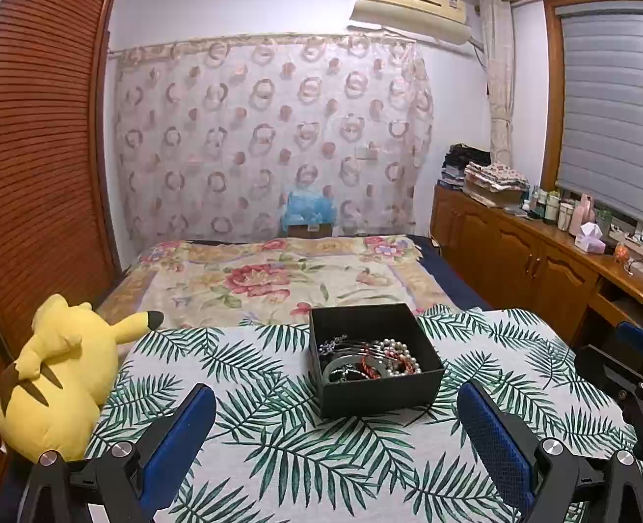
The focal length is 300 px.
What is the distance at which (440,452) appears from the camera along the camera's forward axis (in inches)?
9.36

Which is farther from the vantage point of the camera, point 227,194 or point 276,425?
point 227,194

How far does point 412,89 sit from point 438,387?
2224 millimetres

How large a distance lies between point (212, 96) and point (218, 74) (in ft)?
0.543

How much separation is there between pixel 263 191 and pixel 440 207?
4.344ft

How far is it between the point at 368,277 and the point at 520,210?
43.80 inches

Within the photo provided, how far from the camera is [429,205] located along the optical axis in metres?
2.298

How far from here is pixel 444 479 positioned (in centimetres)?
20.9

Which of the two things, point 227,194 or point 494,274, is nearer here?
point 494,274

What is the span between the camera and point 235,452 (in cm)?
23.9

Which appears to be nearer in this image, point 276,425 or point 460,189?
point 276,425

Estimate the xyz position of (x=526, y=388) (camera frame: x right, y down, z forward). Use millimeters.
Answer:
(269, 158, 302)

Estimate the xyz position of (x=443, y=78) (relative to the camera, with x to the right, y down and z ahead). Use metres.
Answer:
(0.905, -1.451, 1.888)

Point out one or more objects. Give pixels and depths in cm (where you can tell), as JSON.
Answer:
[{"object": "yellow plush toy", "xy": [58, 373]}, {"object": "palm-leaf cloth", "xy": [288, 456], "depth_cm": 24.1}, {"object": "black open box", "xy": [376, 393], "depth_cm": 27.1}, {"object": "floral blanket", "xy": [279, 274], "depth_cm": 122.7}]

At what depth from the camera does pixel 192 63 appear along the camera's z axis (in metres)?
1.632

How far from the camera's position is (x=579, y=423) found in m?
0.232

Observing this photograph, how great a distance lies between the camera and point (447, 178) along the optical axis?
2126 millimetres

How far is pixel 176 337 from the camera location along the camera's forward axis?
397mm
